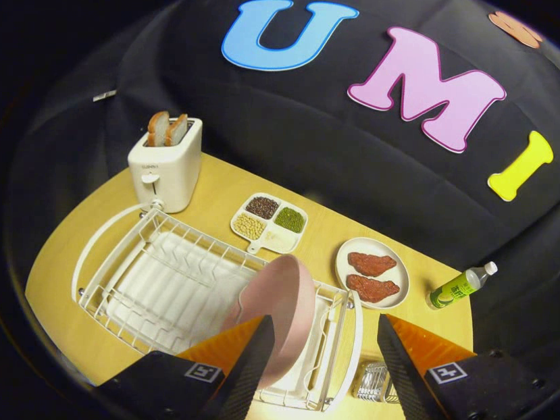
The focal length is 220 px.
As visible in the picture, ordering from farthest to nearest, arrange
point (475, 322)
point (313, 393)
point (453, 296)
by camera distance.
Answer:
1. point (475, 322)
2. point (453, 296)
3. point (313, 393)

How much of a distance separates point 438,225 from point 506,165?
34.0 cm

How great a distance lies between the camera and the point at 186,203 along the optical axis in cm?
46.7

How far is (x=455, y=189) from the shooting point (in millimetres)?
493

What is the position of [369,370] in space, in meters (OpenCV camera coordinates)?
(0.127, 0.300, 0.246)

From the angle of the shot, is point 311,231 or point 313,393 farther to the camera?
point 311,231

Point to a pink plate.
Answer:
(280,309)

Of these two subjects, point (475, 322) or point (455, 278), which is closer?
point (455, 278)

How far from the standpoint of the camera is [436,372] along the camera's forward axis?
0.146 ft

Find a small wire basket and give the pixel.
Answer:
(372,381)

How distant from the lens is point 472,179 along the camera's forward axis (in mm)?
452

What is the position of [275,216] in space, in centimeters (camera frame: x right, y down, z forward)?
(-1.2, 1.7, 51.8)

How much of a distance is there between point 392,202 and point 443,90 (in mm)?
411

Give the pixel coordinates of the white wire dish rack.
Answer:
(164, 282)

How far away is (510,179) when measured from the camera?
388mm

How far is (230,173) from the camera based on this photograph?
0.625 meters

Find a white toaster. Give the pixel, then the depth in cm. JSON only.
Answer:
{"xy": [165, 164], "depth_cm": 35.5}

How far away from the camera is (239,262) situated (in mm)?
404

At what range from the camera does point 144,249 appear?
1.218ft

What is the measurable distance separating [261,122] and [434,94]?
44.3cm

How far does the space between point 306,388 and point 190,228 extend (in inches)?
13.75
